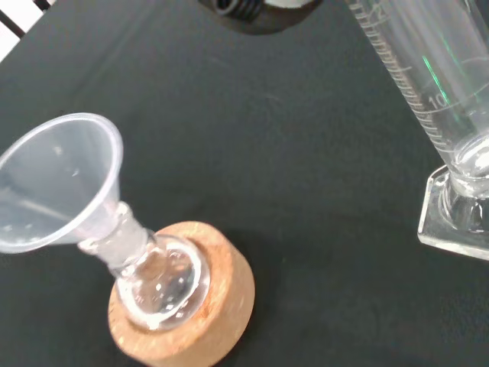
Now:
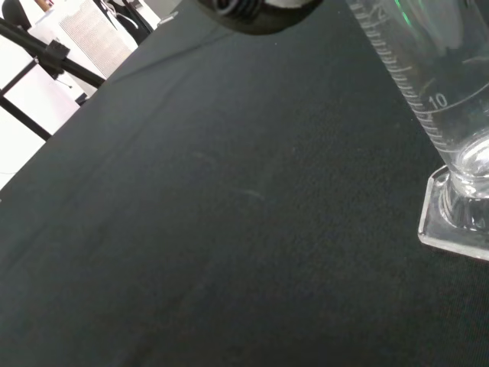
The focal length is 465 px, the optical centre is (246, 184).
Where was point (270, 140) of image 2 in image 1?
[281, 53]
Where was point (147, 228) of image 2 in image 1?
[175, 120]
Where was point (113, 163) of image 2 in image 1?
[121, 59]
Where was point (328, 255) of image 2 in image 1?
[339, 146]
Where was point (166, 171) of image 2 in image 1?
[182, 72]
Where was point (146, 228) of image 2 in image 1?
[174, 120]
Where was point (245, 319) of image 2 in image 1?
[278, 187]
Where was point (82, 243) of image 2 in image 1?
hidden
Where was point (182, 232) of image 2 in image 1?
[210, 124]
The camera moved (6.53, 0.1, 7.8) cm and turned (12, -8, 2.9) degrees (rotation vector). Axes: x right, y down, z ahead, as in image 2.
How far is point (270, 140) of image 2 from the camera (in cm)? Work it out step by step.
Match in image 1: (281, 53)
Lens distortion: small
With the camera's turn undone = (281, 53) rotated by (-12, 8, -2.9) degrees = (341, 149)
Disparity in x = 341 − 270 = 71 px
Pixels from centre = 341 − 246 = 95 px
Depth = (focal length × move right − pixels from centre × move ahead) ÷ disparity = (465 × 6.53 − 95 × 7.8) ÷ 71 = (3036.45 − 741) ÷ 71 = 2295.45 ÷ 71 = 32.3 cm
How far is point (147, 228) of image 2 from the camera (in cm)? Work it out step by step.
Match in image 1: (175, 120)
Lens distortion: small
With the camera's turn undone = (175, 120) rotated by (-12, 8, -2.9) degrees = (240, 220)
Disparity in x = 240 − 147 = 93 px
Pixels from centre = 240 − 246 = -6 px
Depth = (focal length × move right − pixels from centre × move ahead) ÷ disparity = (465 × 6.53 − (-6) × 7.8) ÷ 93 = (3036.45 − (-46.8)) ÷ 93 = 3083.25 ÷ 93 = 33.2 cm
